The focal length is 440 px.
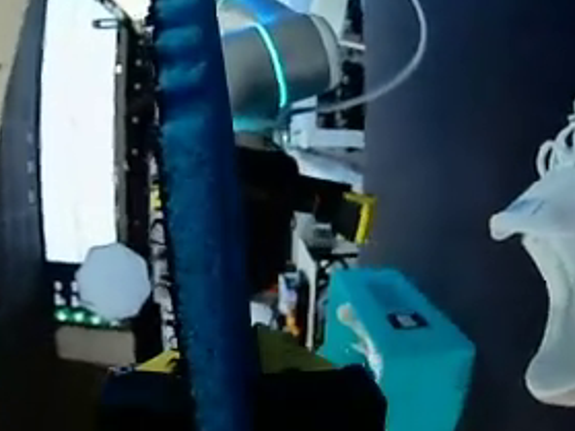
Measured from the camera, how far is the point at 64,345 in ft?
21.673

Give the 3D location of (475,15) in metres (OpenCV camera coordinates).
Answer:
(0.265, -0.263, 0.514)

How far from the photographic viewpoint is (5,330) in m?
5.200

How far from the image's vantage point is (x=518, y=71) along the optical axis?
434mm

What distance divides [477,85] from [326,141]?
164.6cm

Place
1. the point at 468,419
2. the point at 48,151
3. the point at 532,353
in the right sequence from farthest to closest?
the point at 48,151 > the point at 468,419 > the point at 532,353

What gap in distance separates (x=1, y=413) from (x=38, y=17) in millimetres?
6071

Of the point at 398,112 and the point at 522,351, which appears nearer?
the point at 522,351

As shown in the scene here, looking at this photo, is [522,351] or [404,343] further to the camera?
[404,343]

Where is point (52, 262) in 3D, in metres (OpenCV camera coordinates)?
(-3.713, 0.854, 6.244)

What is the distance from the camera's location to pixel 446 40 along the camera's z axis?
61.2 centimetres

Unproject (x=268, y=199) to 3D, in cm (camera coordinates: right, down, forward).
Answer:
(-1.3, -1.1, 30.3)

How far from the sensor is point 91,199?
638.0cm

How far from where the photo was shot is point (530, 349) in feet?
1.372

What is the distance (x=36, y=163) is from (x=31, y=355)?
9.975ft

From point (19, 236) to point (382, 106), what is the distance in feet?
20.176

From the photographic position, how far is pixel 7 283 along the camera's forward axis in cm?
526.7

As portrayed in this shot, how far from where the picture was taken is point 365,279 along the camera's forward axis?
2.707 feet

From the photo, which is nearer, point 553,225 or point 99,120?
point 553,225

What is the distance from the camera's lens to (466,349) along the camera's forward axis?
0.537 metres

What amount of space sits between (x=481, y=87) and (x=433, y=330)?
342 mm

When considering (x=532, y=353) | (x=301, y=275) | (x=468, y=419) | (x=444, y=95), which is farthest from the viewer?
(x=301, y=275)

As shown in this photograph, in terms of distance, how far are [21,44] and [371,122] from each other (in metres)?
6.086
